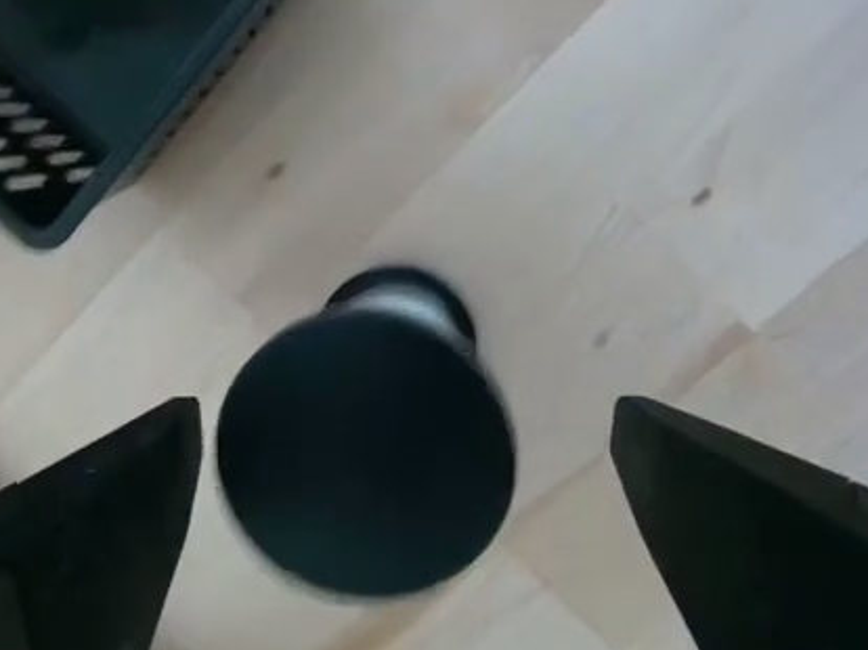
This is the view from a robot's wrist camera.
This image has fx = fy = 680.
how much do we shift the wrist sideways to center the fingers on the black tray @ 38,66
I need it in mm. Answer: Left: 98 millimeters.
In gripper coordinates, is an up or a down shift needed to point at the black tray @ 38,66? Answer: Up.
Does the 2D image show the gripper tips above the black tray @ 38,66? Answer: No.
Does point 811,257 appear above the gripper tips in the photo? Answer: Yes.
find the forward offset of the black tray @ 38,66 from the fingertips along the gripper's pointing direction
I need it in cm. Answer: 11.1 centimeters.
